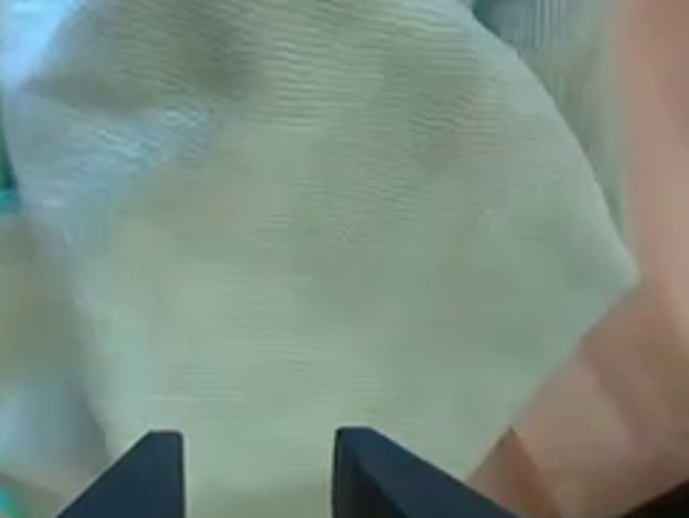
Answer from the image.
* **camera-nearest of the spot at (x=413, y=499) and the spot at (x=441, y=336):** The spot at (x=413, y=499).
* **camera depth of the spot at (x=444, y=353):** 27.9 cm.
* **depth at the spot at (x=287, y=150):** 22.6 cm.
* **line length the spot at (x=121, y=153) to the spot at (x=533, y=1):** 12.4 cm.
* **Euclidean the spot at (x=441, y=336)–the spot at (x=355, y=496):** 17.9 cm.
